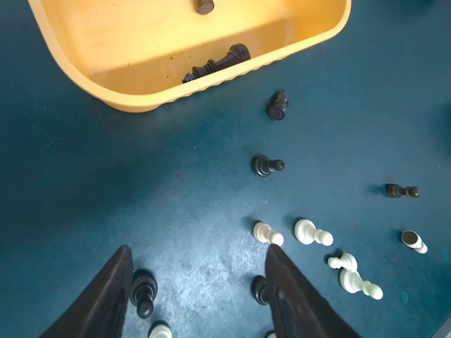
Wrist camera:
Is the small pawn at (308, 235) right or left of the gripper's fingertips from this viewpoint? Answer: right
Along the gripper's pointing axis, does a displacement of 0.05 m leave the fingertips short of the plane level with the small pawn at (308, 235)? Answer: yes
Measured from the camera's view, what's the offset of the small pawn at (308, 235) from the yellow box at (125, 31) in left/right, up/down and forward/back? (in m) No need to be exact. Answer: 0.17 m right, then 0.17 m down, then 0.01 m forward
